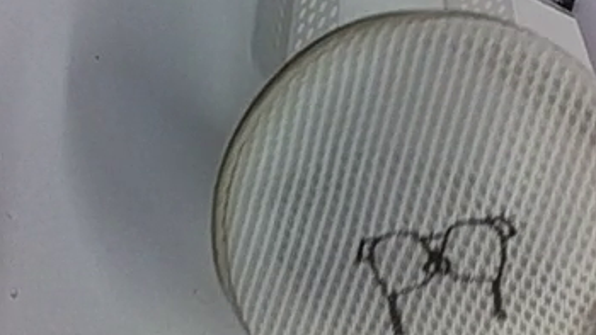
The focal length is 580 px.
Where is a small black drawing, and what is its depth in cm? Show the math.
Position in the image: (404, 259)
Edge pixels: (376, 287), (506, 264)
Span in pixels = √((506 − 376)² + (287 − 264)²) = 132 px
True span ≈ 4.5 cm
Distance from the camera = focal length × true span ÷ span in pixels = 580 × 4.5 ÷ 132 = 19.8 cm
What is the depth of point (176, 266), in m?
0.34
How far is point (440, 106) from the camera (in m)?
0.19
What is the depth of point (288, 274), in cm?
20.1
